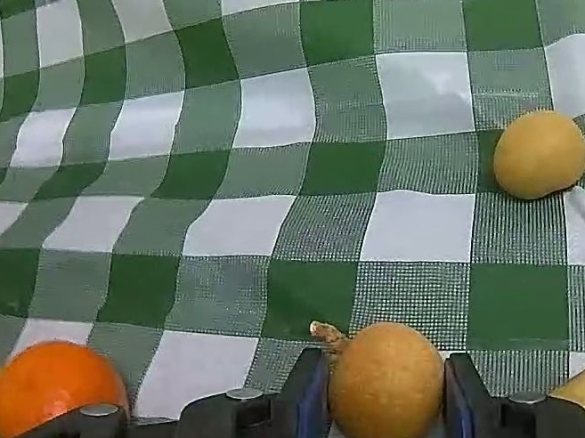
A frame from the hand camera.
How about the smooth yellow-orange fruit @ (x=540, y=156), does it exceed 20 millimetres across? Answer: yes
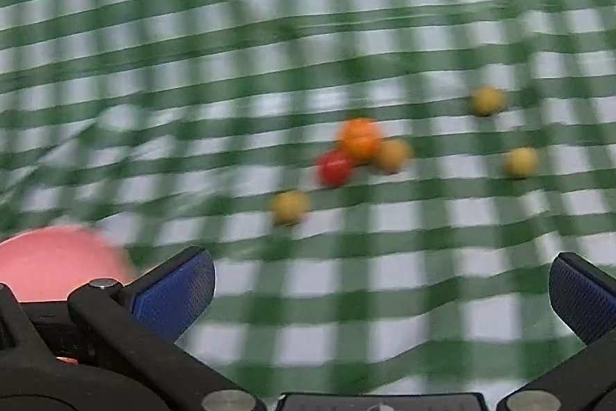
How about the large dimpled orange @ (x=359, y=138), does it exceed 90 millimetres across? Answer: no
